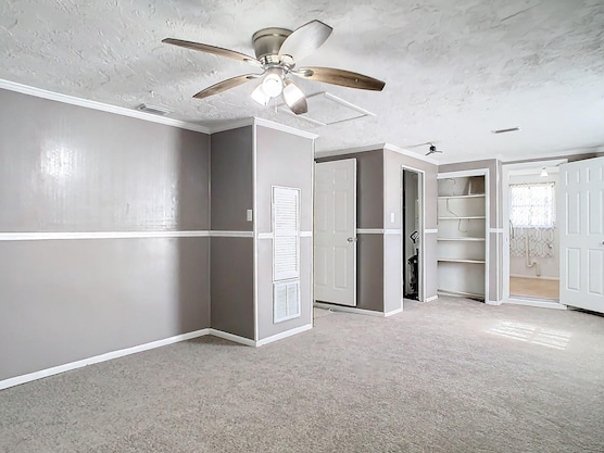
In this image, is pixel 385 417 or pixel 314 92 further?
pixel 314 92

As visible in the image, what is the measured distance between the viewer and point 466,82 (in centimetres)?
277

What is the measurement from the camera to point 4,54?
2.47 m

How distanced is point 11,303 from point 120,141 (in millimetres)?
1596

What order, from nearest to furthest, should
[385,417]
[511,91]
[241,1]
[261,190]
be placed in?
[241,1] → [385,417] → [511,91] → [261,190]

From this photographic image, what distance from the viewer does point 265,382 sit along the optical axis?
2928 mm

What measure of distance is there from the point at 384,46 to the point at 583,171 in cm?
435

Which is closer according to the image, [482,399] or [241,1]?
[241,1]

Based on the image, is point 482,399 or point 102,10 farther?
point 482,399

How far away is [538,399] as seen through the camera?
256 cm

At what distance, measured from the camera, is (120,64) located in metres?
2.60

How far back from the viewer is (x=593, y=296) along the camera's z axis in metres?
4.91

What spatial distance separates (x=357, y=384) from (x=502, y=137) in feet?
11.1

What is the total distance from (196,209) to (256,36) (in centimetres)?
243

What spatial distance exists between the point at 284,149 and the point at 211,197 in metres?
0.97

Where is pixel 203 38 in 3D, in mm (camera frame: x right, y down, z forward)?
(-551, -1059, 2204)

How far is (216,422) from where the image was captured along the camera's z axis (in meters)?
2.36

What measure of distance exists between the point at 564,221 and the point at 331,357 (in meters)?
4.09

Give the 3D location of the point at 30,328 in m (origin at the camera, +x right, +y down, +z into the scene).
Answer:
(-2.11, 0.80, 3.08)

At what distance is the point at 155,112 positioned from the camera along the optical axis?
12.2 feet

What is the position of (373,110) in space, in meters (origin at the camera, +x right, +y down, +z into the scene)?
(0.65, -1.06, 3.49)

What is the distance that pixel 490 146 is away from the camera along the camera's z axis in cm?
497

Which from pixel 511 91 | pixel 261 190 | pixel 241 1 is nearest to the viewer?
pixel 241 1
